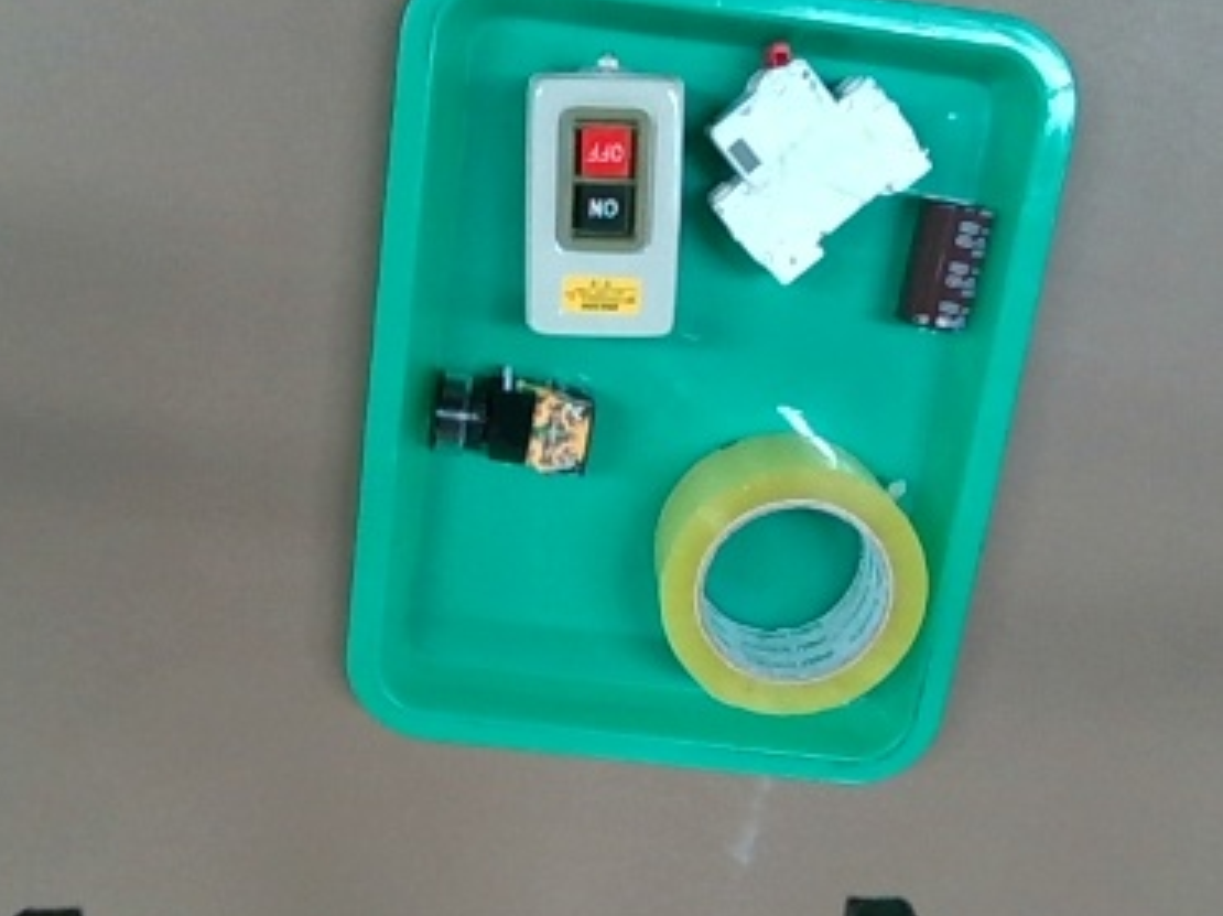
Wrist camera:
[request] The roll is bigger than the tray located at 500,580 in real life: true or false?
[reply] False.
[request] Suppose the roll gets bumped rightward in the photo. Does that move it toward the centre?
[reply] No.
[request] To get rid of the roll with a single half-width crop, which side should I cut away, right or left?
[reply] Right.
